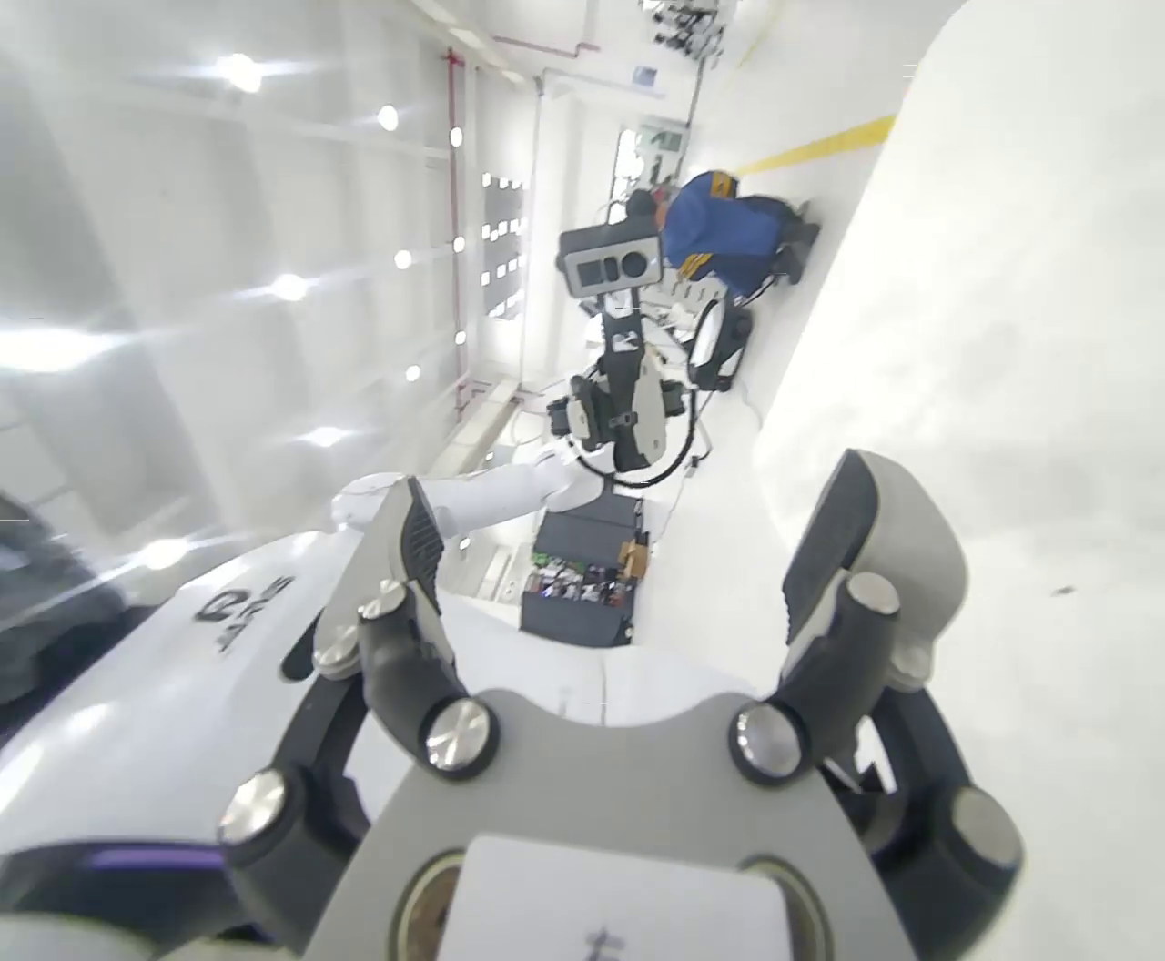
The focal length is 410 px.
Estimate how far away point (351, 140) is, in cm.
461.1
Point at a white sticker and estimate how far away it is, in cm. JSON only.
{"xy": [528, 899], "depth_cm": 4.5}
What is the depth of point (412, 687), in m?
0.066
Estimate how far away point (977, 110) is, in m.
0.365
